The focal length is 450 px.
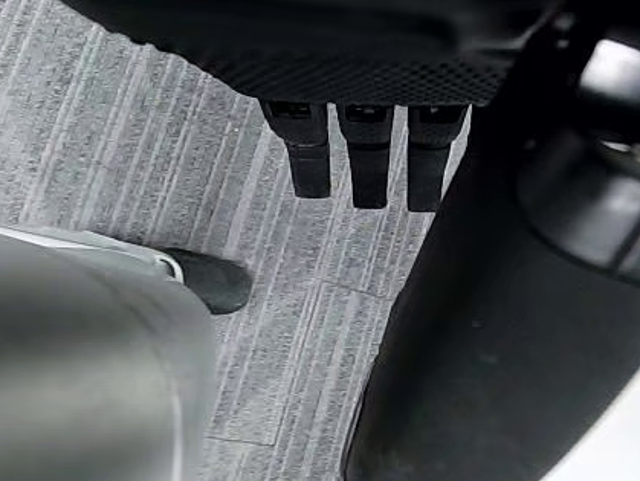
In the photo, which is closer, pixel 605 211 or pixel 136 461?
pixel 605 211

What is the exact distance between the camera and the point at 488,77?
0.070 metres

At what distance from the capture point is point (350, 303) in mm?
614

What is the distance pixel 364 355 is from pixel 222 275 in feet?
0.700

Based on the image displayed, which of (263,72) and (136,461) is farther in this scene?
(136,461)

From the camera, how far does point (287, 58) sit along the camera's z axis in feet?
0.227

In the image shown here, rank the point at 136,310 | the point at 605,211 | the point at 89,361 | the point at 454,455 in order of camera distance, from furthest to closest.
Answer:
the point at 136,310
the point at 89,361
the point at 454,455
the point at 605,211

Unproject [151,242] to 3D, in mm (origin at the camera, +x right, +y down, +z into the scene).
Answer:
(-188, 1, 566)

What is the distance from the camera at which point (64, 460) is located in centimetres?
11.1

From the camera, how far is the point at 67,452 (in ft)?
0.366

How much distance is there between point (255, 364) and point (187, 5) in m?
0.564

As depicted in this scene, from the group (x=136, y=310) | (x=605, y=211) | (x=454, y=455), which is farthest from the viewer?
(x=136, y=310)

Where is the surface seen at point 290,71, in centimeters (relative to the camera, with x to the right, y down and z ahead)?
(-0.4, -2.7, 7.6)

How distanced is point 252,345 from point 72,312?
0.471m

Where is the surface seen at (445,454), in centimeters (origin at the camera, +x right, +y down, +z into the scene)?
(1.8, 3.0, 6.2)

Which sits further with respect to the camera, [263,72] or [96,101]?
[96,101]

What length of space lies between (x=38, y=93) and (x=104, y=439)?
53.0cm

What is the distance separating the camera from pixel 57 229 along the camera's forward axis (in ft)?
1.774

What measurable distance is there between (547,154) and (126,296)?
14.8 centimetres

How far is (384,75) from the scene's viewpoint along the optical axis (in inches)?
2.90

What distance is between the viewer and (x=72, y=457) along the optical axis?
11.2 cm

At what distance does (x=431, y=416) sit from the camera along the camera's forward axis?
0.060 metres

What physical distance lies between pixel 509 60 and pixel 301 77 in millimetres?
34
